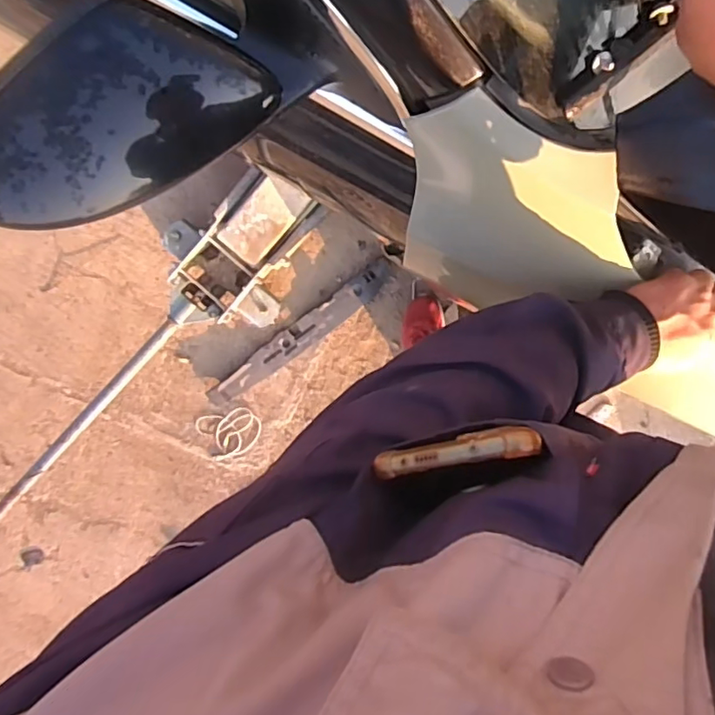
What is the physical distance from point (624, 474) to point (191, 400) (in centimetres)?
148.2

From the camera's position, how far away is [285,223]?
1.303 m

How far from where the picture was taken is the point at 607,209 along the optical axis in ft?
1.556

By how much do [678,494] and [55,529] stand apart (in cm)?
190.7

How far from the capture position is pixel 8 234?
57.82 inches

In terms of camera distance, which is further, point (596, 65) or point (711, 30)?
point (596, 65)

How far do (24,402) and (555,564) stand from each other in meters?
1.762

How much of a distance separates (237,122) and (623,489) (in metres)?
0.350

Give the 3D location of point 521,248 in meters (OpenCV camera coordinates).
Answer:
(0.226, -0.151, 0.757)

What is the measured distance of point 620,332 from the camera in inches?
19.53

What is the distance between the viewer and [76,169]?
39.4cm

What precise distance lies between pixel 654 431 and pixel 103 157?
1500 mm

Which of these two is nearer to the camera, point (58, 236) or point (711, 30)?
point (711, 30)

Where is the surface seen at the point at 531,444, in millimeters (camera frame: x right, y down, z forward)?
(74, 36, 239)

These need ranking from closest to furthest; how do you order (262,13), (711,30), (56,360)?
(711,30) → (262,13) → (56,360)

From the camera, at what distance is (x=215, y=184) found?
146.8cm

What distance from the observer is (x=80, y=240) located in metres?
1.524

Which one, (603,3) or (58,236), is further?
(58,236)

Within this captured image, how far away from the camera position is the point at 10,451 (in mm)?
1613

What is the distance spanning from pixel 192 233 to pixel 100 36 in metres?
1.067

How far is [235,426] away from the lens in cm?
161.4

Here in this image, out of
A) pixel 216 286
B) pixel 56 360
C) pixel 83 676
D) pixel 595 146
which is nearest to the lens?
pixel 83 676

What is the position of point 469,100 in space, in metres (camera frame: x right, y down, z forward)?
(0.088, -0.202, 0.422)
